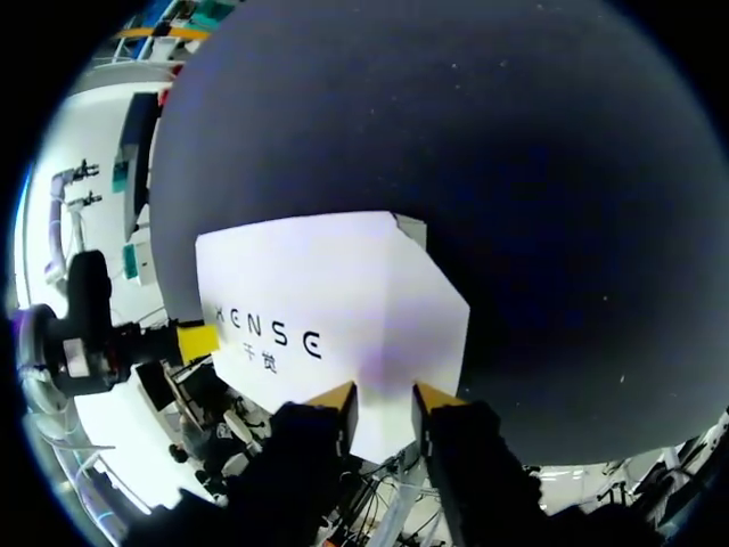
Calculate the distance from the box at (332, 296) to the spot at pixel (215, 128). (Unit: inches) Number only.
10.9
Nearer to camera: the spot at pixel (255, 190), or the box at (332, 296)?
box at (332, 296)
Find the distance between the spot at pixel (309, 214) and the camera. (Unit: inches) Number only.
6.2
What's the z-distance of the spot at pixel (534, 136) from the camera? (Unit: inches) Number only.
3.3
Work out how far the spot at pixel (322, 107) is from the camera's viewpoint. (Unit: inches) Number only.
5.0
